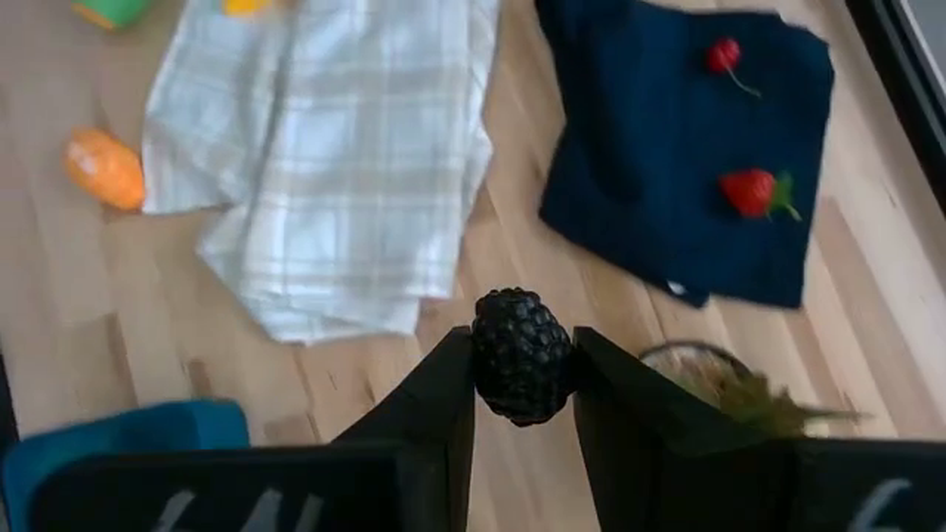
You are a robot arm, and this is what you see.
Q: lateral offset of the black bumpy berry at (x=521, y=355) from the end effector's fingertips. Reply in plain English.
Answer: 0.3 cm to the left, more or less.
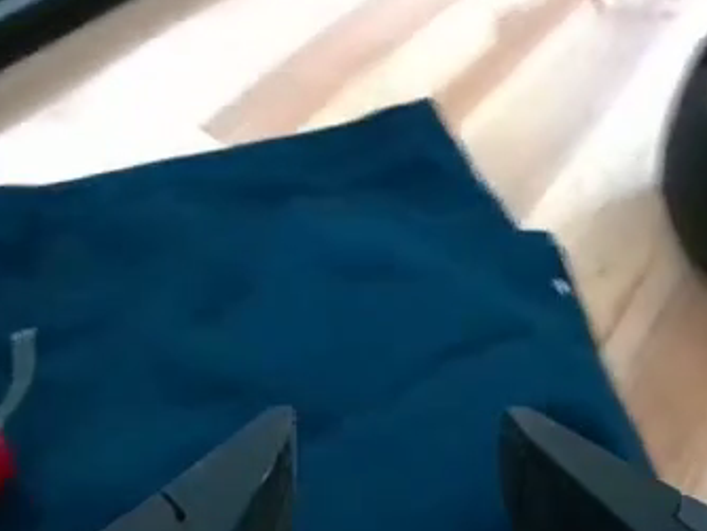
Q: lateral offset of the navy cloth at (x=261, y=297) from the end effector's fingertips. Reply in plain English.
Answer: 3.6 cm to the left, more or less.
